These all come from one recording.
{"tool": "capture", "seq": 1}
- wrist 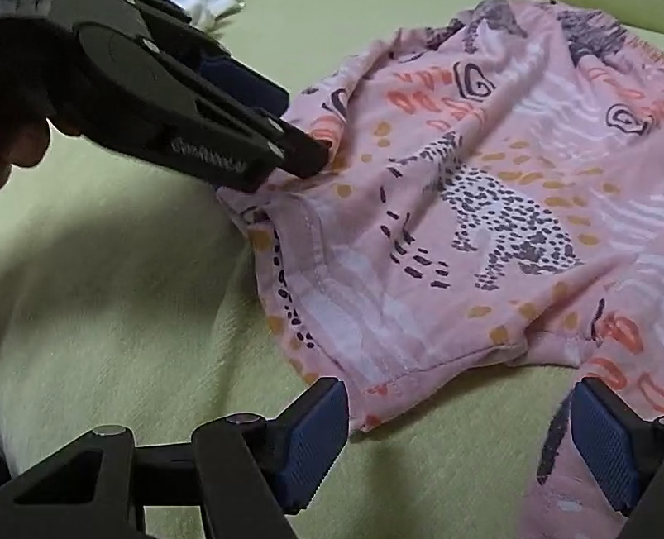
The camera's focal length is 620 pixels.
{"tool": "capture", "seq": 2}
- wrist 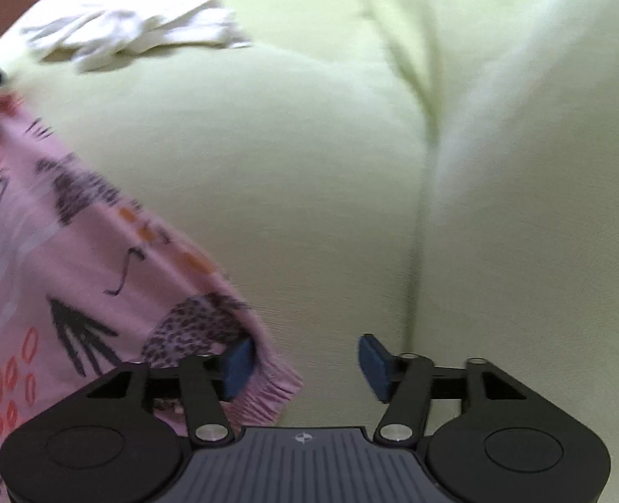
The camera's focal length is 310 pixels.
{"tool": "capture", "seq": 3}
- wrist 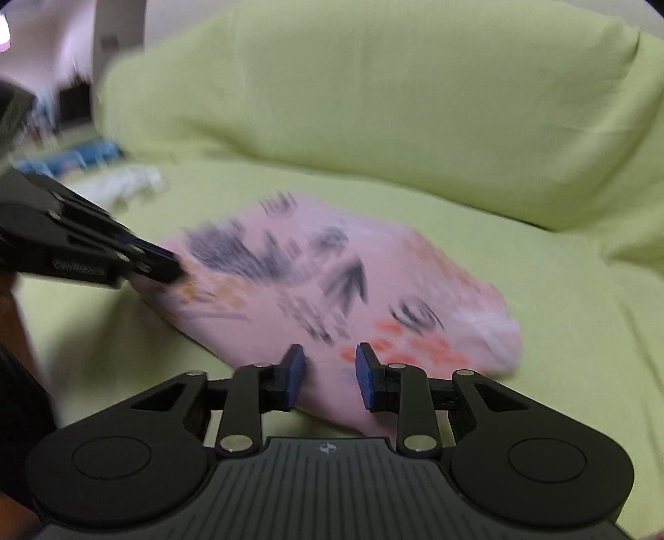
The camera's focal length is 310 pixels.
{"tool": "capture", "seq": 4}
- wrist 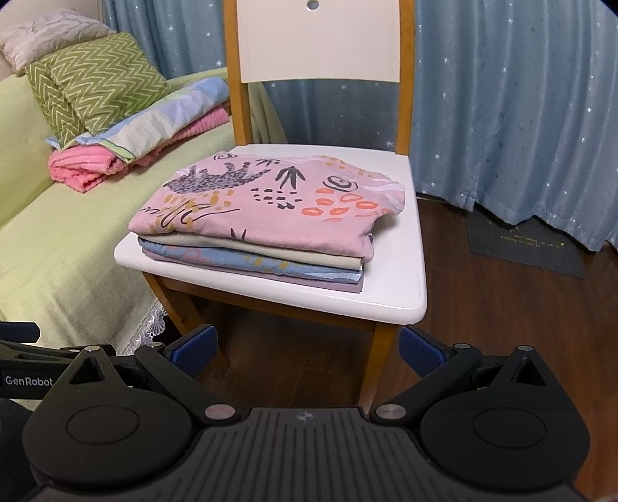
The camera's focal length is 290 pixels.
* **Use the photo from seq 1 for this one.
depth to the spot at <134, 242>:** 10.7 inches
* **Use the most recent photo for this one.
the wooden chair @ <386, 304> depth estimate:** 9.9 inches
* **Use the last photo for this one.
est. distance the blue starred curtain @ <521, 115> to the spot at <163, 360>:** 42.5 inches
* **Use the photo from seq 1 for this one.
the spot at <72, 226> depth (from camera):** 11.4 inches
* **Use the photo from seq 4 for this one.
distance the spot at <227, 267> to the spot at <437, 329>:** 24.3 inches
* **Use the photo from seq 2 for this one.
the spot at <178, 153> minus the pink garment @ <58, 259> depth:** 3.0 inches
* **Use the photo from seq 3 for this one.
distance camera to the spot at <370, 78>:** 14.0 inches
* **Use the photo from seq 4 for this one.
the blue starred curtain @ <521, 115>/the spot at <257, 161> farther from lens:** The blue starred curtain @ <521, 115>
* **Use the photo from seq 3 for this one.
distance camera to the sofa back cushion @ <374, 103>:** 14.8 inches
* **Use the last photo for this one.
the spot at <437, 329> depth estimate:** 27.6 inches
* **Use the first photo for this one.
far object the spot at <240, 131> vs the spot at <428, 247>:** The spot at <428, 247>
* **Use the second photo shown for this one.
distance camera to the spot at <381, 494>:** 1.5 inches
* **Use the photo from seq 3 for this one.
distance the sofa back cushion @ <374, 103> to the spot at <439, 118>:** 3.6 inches
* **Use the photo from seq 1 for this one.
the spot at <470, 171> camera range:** 11.0 inches
